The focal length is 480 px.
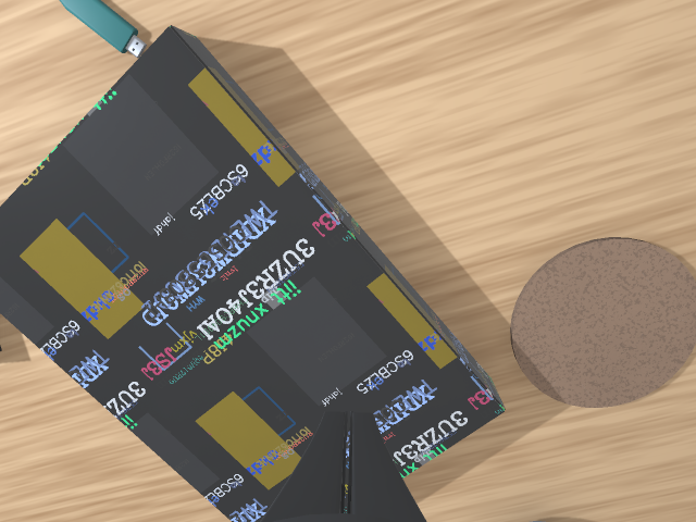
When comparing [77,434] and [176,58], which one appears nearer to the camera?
[176,58]

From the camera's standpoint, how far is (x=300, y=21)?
0.23 meters

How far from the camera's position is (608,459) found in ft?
0.97

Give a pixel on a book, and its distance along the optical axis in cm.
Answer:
[223, 289], 23.9 cm

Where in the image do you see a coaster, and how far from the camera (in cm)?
(605, 322), 26.6 cm

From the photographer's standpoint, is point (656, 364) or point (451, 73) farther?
point (656, 364)

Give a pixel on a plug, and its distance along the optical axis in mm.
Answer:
(107, 24), 230 mm

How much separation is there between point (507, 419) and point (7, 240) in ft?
0.96

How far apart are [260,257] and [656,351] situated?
0.23 m

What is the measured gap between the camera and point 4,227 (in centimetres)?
23.4

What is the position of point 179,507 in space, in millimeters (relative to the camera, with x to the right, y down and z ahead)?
(-113, 166, 322)

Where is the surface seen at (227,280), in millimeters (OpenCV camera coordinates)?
(-60, 9, 237)

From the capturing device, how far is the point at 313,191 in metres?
0.22

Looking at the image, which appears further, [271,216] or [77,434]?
[77,434]

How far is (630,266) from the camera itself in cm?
25.6

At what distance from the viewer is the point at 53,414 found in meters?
0.30

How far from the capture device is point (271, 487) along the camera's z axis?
27.3 cm

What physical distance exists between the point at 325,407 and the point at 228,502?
8.7cm

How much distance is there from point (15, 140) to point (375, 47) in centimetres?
19.6

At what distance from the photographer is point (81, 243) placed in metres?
0.23
